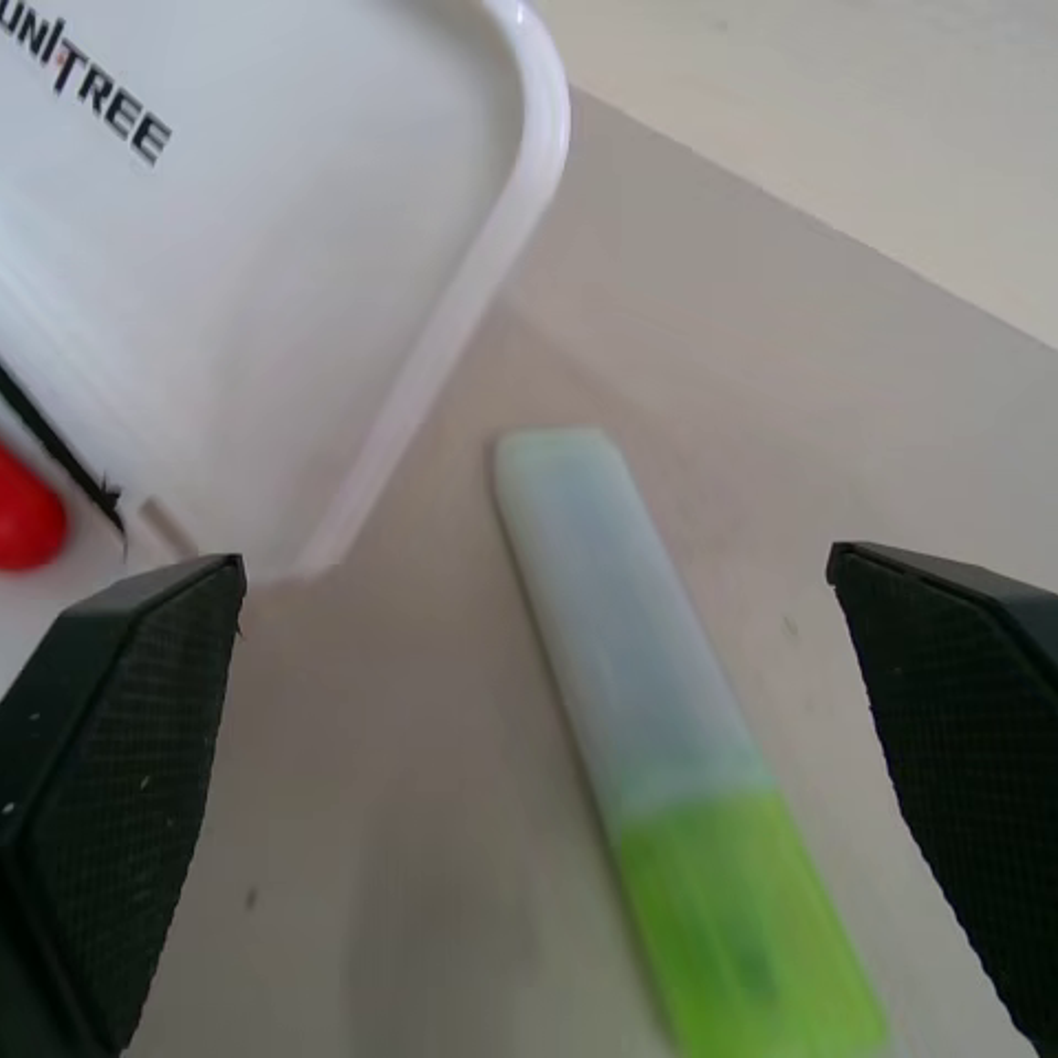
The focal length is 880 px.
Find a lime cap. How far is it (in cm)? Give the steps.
Position in the image: (746, 922)
Edge pixels: (653, 979), (833, 907)
Apparent span = √((833 - 653)² + (979 - 907)²) = 194 px
True span ≈ 2.7 cm
Depth = focal length · true span / apparent span = 880 · 2.7 / 194 = 12.2 cm
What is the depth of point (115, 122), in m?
0.144
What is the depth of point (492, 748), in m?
0.138
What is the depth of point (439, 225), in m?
0.112
